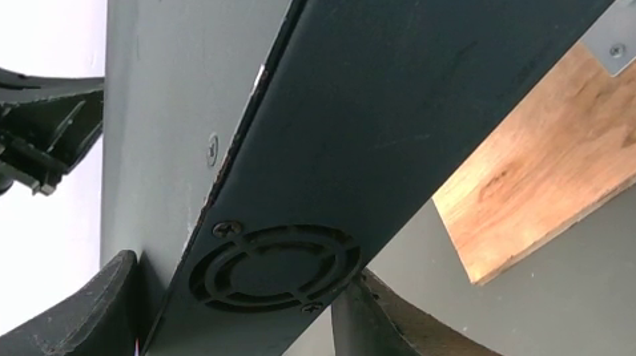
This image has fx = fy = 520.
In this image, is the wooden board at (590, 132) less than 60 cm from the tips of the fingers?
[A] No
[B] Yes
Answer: [B]
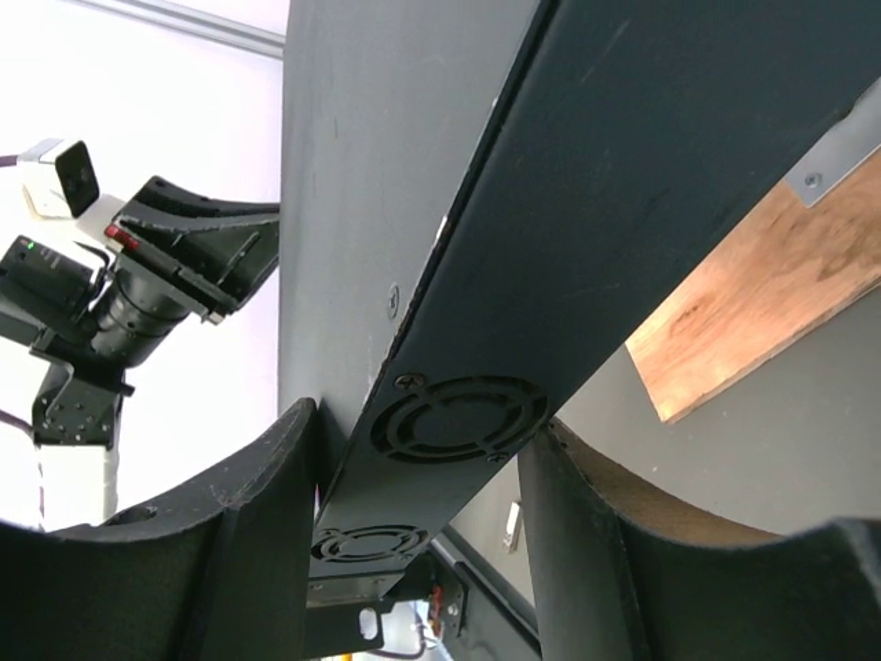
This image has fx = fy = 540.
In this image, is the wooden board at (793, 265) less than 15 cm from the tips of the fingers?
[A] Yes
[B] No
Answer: [B]
